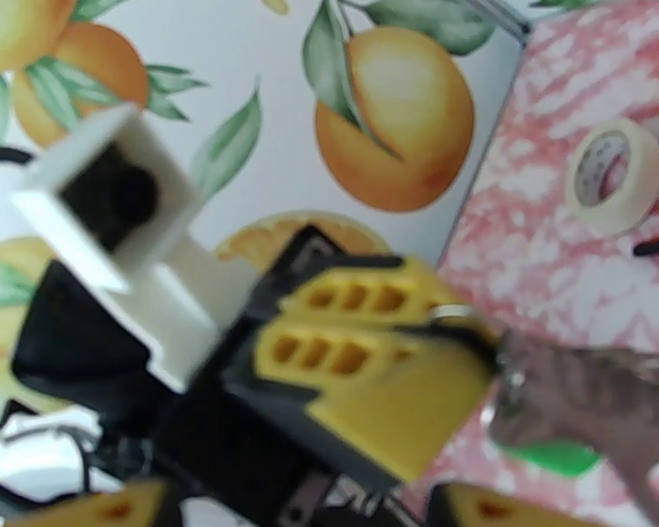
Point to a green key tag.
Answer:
(561,455)

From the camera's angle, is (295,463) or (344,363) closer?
(344,363)

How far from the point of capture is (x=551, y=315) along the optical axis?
603 mm

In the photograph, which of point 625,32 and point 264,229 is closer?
point 625,32

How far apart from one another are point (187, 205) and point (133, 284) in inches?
1.13

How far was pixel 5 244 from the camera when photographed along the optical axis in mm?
714

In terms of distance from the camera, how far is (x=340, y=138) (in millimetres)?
858

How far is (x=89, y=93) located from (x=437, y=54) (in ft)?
1.71

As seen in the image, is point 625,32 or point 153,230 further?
point 625,32

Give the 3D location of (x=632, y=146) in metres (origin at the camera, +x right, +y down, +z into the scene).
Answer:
(0.289, -0.106, 0.518)

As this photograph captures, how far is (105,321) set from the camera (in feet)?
0.77

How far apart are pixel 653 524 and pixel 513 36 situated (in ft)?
2.65

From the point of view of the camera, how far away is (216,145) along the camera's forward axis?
0.80 m

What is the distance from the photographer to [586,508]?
0.46 metres

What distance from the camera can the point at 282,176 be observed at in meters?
0.84

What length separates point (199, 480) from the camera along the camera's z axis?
17.3 cm

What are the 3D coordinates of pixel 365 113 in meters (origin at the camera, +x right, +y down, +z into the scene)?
(0.054, -0.216, 0.867)

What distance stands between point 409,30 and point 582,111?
320 millimetres
